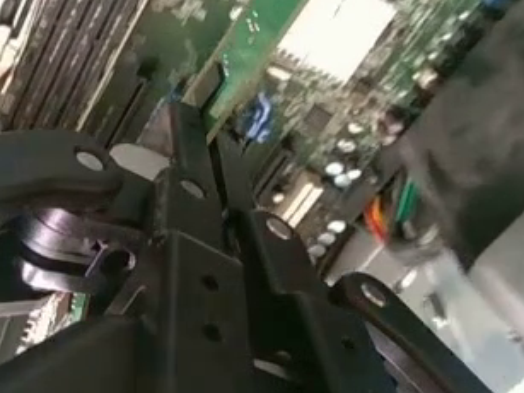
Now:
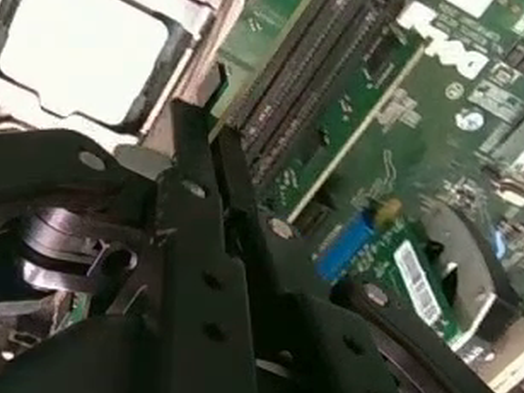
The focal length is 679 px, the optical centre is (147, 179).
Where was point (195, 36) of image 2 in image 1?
out of view
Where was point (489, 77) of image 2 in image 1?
out of view
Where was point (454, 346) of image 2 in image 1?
hidden
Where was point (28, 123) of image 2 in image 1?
out of view
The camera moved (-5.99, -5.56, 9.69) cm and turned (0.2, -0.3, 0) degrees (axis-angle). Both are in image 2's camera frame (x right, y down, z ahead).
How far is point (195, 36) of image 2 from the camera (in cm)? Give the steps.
In image 1: out of view, so can't triangulate
Depth by eye: about 20.5 cm
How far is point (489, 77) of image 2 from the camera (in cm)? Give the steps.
In image 1: out of view, so can't triangulate
Depth by eye: about 21.0 cm
